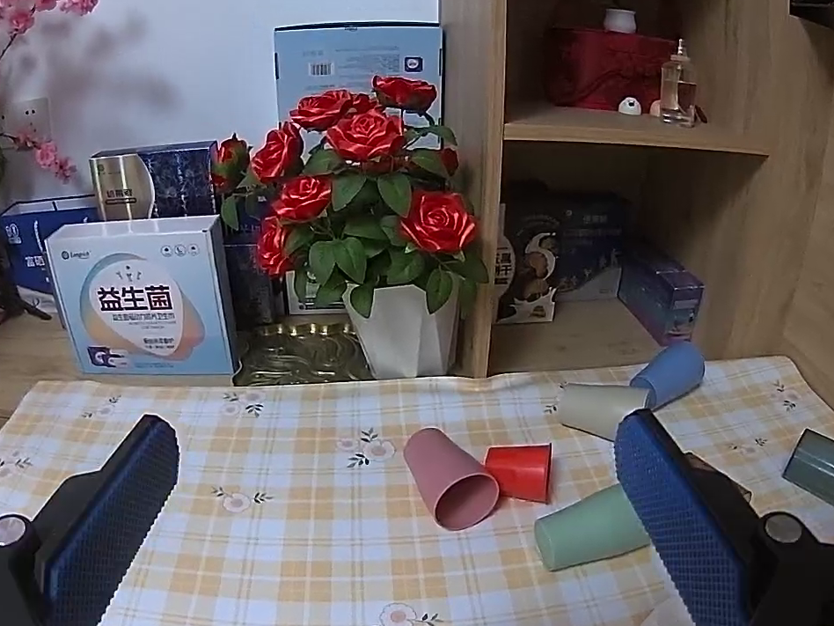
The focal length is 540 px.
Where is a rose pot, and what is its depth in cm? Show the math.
Location: (404, 341)
Endpoints: (356, 332), (455, 329)
Span in pixels = √((455 − 356)² + (332 − 329)²) = 99 px
Actual span ≈ 13.1 cm
Distance from the camera = focal length × actual span / span in pixels = 540 × 13.1 / 99 = 71.5 cm
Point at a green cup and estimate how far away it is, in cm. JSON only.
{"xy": [599, 527], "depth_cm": 42.1}
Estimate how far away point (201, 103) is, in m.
0.910
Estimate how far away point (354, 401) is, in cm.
69.3
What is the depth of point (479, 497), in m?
0.514
